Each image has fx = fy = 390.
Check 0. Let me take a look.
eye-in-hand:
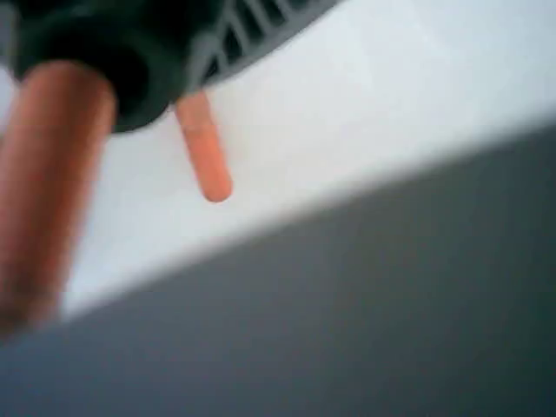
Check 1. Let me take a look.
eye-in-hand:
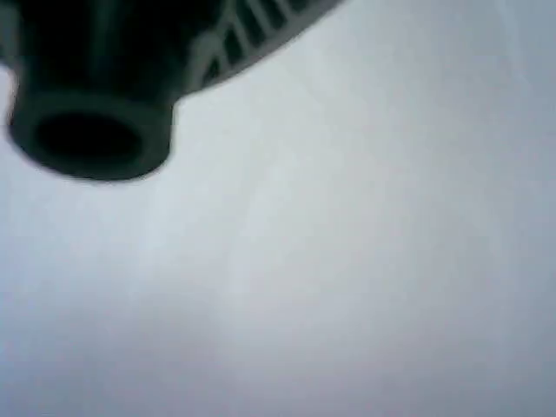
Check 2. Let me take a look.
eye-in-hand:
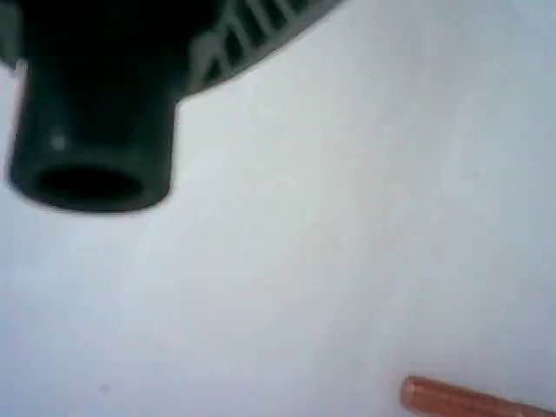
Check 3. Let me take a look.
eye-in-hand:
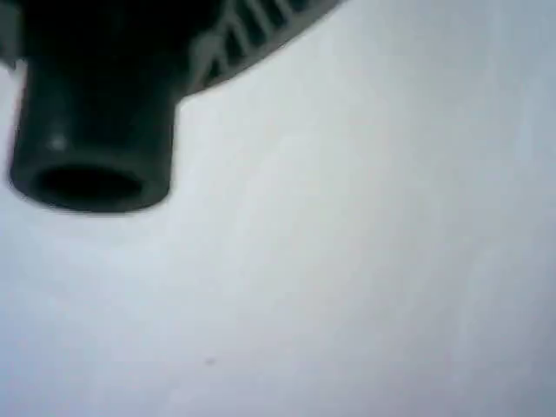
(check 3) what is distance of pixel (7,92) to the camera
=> 8.8 in.
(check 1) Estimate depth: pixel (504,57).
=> 6.1 in.
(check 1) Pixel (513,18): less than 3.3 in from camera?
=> No.
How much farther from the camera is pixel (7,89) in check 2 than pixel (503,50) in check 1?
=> 2.7 in.
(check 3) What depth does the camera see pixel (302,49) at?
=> 8.8 in.
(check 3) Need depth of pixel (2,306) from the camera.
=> 9.8 in.
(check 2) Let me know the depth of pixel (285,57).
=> 8.8 in.
